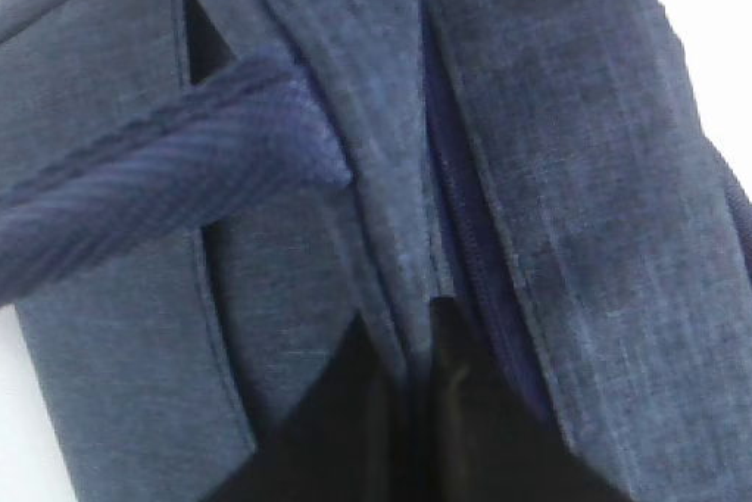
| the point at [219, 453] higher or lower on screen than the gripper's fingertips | lower |
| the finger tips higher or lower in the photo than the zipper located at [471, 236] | lower |
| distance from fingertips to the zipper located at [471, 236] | 0.026m |
